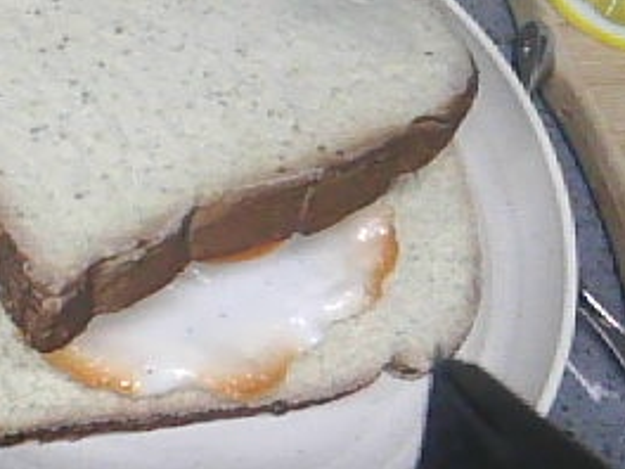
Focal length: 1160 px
distance camera to pixel (446, 403): 11.0 centimeters
farther target (pixel (619, 152), pixel (252, 290)): pixel (619, 152)
line length pixel (252, 290) to pixel (619, 152): 12.2 centimeters
pixel (495, 91) vs pixel (308, 200) depth delta: 5.3 centimeters
